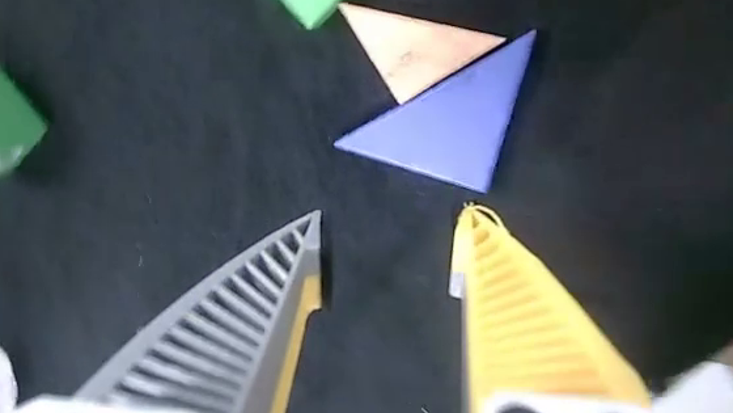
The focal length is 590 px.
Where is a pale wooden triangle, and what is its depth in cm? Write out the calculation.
Pixel: (411, 49)
Opposite edges: (405, 100), (423, 20)
Size in the image = sqrt((423 - 405)^2 + (100 - 20)^2) = 82 px
Real size: about 2.3 cm
Distance = focal length * real size / size in the image = 590 * 2.3 / 82 = 16.5 cm
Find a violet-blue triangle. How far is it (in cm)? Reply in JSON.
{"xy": [454, 123], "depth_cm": 16.8}
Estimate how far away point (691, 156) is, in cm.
16.1
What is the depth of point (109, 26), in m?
0.19
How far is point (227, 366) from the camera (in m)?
0.09
